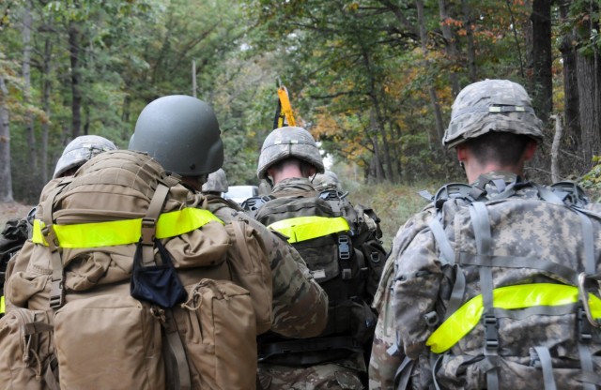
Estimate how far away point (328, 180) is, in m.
7.482
